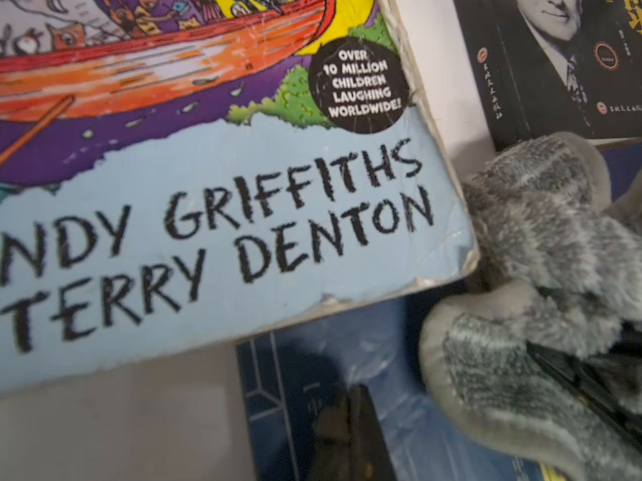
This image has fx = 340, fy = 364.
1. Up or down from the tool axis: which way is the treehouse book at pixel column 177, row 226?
up
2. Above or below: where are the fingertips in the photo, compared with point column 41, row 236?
below
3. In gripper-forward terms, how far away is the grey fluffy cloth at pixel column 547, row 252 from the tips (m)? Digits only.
0.014
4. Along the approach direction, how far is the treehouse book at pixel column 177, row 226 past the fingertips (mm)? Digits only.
10
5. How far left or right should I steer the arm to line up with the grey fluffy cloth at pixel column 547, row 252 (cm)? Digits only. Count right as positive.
5.4
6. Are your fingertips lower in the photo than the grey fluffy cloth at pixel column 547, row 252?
yes
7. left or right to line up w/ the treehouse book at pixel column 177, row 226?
left
